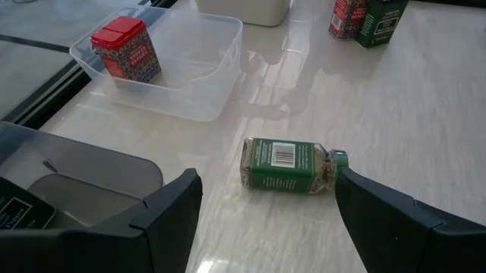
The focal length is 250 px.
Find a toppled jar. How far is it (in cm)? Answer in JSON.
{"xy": [291, 166], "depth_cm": 24.2}
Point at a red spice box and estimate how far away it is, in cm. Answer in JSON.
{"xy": [120, 41], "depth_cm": 30.8}
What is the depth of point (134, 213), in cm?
6.6
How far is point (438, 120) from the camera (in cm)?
32.9
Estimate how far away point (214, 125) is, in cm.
33.2
